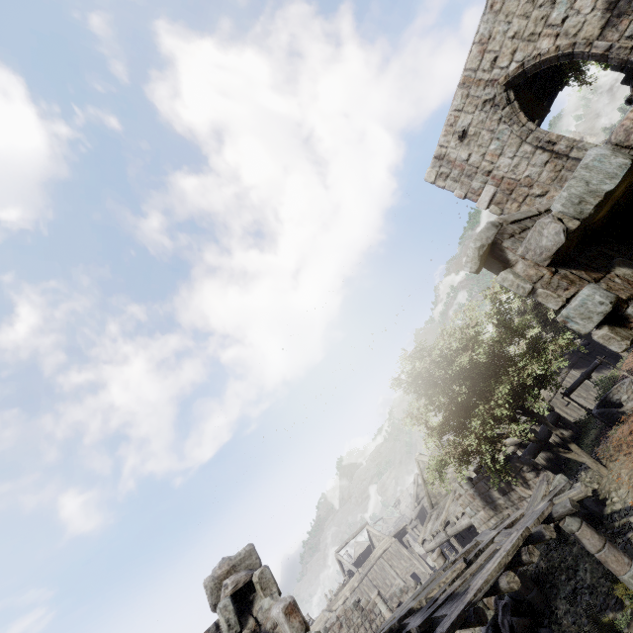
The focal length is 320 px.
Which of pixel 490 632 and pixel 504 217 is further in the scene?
pixel 490 632

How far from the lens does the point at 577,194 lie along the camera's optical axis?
13.0 feet

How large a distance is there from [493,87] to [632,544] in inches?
502

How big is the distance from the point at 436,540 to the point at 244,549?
21.8 meters

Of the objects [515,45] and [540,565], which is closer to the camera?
[515,45]

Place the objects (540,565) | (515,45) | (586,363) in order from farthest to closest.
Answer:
(586,363), (540,565), (515,45)

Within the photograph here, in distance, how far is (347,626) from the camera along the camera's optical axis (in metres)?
20.4

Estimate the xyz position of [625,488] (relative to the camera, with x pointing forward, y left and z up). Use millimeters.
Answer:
(9586, -9361, -5197)

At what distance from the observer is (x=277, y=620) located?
3.40 metres

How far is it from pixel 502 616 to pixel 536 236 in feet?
38.6

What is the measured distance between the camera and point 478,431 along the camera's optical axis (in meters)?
11.7

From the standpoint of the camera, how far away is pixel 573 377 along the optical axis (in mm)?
23391

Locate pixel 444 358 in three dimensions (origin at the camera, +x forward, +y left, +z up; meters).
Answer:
(11.34, -4.59, -1.51)

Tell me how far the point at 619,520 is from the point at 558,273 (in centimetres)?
974

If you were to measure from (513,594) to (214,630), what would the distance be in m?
10.1

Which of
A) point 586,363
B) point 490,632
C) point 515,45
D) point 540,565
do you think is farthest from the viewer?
point 586,363

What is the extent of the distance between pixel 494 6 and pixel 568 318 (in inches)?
358

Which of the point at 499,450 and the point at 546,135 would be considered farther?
the point at 499,450

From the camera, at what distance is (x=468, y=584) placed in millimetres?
7043

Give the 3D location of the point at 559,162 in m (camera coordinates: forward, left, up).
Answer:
(8.24, -6.32, 4.01)

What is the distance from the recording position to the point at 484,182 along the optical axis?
9.80m

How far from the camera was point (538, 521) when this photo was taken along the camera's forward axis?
769cm

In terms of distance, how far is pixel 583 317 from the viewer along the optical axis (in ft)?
12.9
